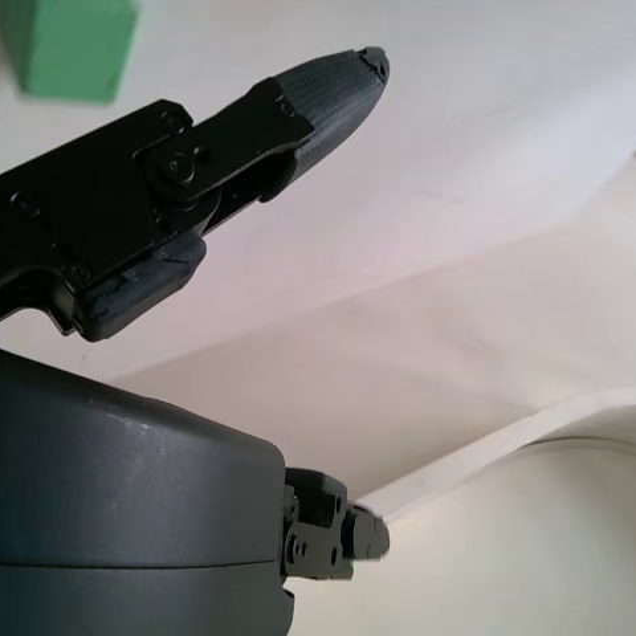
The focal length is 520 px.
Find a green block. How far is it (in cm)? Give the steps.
Position in the image: (66, 45)
Opposite edges: (7, 51), (127, 51)
Span in pixels = 127 - 7 = 120 px
True span: about 5.3 cm
Depth = focal length * true span / span in pixels = 520 * 5.3 / 120 = 23.0 cm
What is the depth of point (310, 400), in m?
0.697
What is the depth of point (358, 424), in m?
0.694
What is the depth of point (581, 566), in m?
0.689
